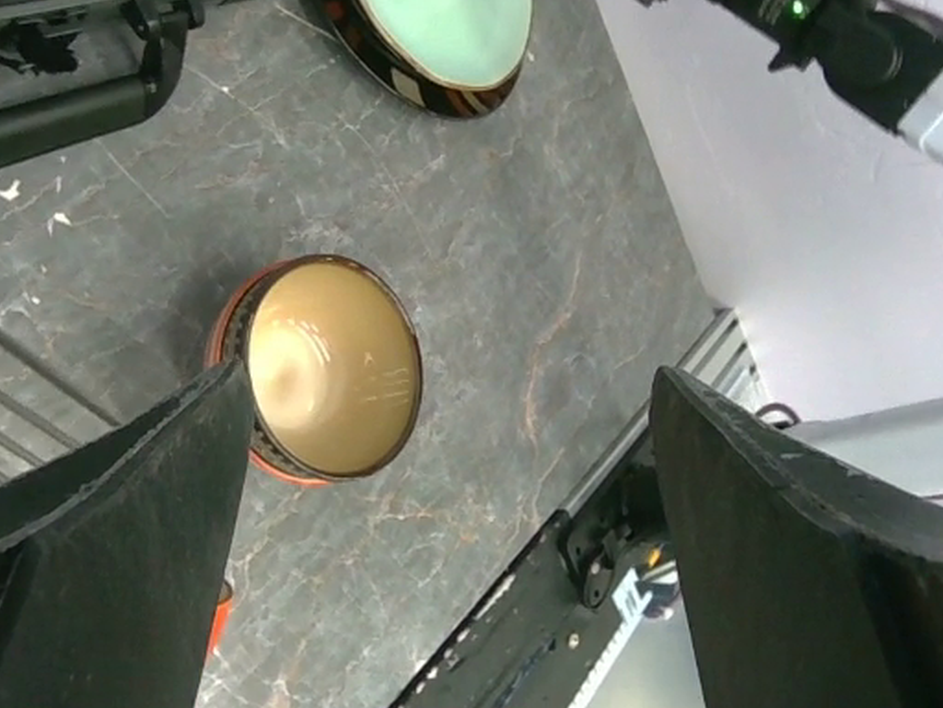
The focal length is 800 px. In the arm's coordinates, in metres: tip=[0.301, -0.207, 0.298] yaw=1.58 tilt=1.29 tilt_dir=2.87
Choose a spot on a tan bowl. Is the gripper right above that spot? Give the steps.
Tan bowl: at (314, 325)
Going straight down, the gripper lands at: (2, 464)
Gap right in the image ≈ 0.131 m
Gap up in the image ≈ 0.077 m
Image right, in the arm's axes = (cos(yaw), sin(yaw)) = (cos(1.58), sin(1.58)) = (-0.009, 1.000)
Image up, in the arm's axes = (-sin(yaw), cos(yaw)) = (-1.000, -0.009)
Move = gap right × image right + gap up × image up = 0.131 × (-0.009, 1.000) + 0.077 × (-1.000, -0.009) = (-0.078, 0.130) m
New position = tip + move = (0.301, -0.207) + (-0.078, 0.130) = (0.223, -0.077) m
Distance to move = √((-0.078)² + 0.130²) = 0.152 m
Lined up (within 0.02 m)? 0.152 ≥ 0.02, so no
